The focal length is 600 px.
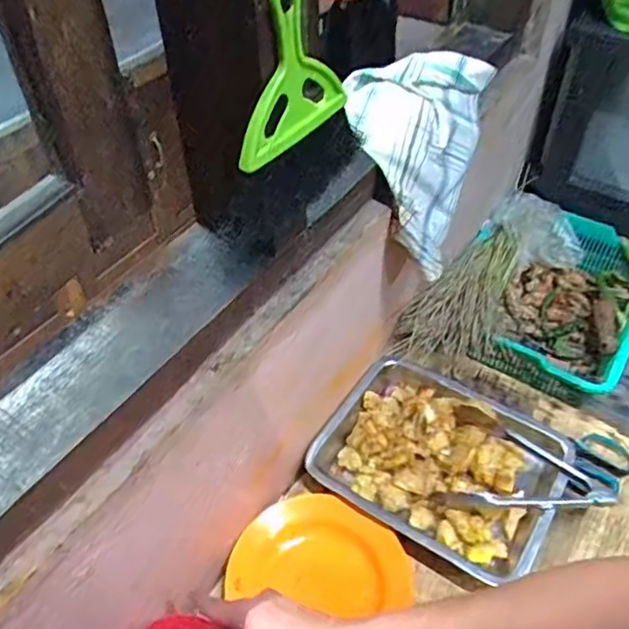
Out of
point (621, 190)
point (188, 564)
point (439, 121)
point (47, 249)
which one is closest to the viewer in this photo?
point (47, 249)

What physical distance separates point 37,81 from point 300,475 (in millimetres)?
579

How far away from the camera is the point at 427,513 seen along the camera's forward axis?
771 mm

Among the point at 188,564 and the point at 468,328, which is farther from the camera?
the point at 468,328

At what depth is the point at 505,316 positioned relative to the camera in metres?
1.077

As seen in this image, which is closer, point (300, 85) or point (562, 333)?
point (300, 85)

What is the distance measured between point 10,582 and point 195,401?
7.47 inches

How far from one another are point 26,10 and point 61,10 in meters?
0.032

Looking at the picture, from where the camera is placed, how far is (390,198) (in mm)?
709

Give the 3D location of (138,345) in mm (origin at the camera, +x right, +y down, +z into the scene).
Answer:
(-149, 26, 499)

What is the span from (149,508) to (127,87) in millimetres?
385

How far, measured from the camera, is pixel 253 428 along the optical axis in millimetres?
654

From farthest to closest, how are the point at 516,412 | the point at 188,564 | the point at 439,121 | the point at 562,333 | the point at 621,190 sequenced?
1. the point at 621,190
2. the point at 562,333
3. the point at 516,412
4. the point at 439,121
5. the point at 188,564

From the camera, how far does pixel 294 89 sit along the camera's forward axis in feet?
1.563

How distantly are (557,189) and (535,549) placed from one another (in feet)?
2.500

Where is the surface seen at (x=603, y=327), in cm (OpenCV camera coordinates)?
(48.2, 2.2, 101.2)

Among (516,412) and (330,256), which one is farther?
(516,412)

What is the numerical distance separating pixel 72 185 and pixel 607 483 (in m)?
0.760

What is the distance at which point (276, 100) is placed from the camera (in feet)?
1.512

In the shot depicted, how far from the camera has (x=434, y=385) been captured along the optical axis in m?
0.901

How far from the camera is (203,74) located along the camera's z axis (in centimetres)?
49.8

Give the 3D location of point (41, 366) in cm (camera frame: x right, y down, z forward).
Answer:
(-22.6, 4.3, 48.8)

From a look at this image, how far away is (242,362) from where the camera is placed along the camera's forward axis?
21.31 inches
